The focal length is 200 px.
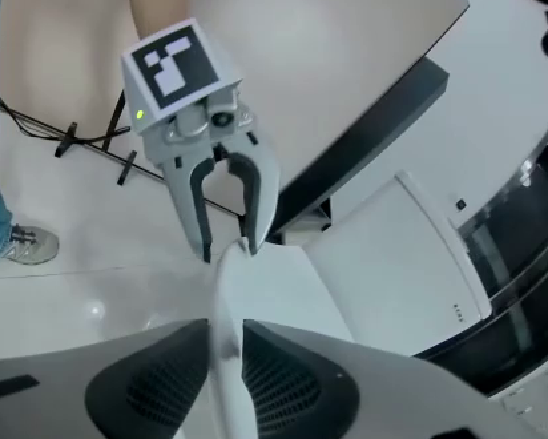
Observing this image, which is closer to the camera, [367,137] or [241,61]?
[241,61]

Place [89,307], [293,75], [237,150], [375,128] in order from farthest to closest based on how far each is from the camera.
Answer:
[375,128]
[293,75]
[89,307]
[237,150]

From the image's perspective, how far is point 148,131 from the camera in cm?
12.3

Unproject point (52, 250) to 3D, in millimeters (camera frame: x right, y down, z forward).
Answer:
(-598, 92, 340)

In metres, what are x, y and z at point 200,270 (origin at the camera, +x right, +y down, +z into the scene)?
(-0.289, 0.208, 0.749)

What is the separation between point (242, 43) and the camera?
1.831 feet

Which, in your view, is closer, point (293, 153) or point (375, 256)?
point (375, 256)

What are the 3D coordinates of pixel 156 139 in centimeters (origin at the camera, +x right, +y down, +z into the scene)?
(-9.4, -6.8, 13.9)

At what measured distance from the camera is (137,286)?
20.16 inches

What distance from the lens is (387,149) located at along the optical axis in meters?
2.04

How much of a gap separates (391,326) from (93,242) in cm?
83.4

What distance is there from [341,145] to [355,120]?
0.463 ft

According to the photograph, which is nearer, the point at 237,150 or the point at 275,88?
the point at 237,150

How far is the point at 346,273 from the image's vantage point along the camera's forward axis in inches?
17.62

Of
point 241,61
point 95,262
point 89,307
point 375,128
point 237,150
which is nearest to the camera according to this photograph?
point 237,150

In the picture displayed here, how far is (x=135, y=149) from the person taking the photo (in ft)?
2.33

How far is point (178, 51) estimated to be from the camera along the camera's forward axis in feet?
0.35

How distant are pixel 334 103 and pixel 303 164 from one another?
1.063 feet

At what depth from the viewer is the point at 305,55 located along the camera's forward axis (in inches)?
25.31

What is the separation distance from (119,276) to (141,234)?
193 millimetres

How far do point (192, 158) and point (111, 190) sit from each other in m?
0.74

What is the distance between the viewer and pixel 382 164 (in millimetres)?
2075

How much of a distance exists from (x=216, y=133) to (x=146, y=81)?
0.218ft
